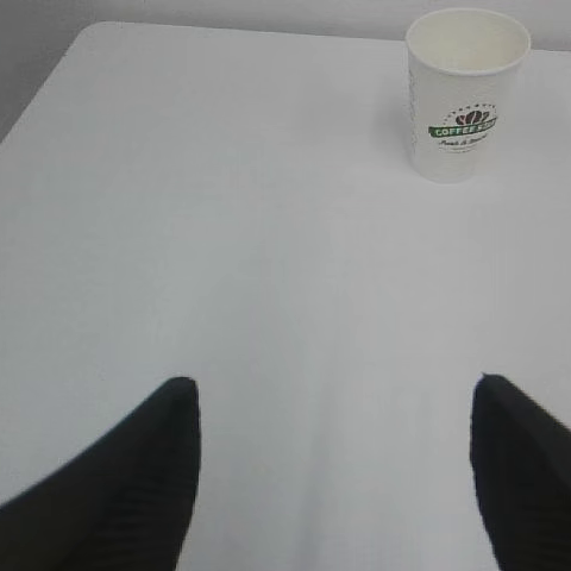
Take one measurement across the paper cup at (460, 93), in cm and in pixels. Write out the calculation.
True size ≈ 7.6 cm
Edge pixels: (409, 72), (501, 111)
Apparent size = √((501 - 409)² + (111 - 72)²) = 100 px
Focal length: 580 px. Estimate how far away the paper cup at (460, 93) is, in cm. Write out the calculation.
Distance = focal length × true size / apparent size = 580 × 7.6 / 100 = 44.1 cm
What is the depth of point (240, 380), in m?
0.38
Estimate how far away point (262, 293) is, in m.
0.43
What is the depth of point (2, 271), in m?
0.44
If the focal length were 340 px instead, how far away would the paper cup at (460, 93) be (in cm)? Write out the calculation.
Distance = focal length × true size / apparent size = 340 × 7.6 / 100 = 25.8 cm
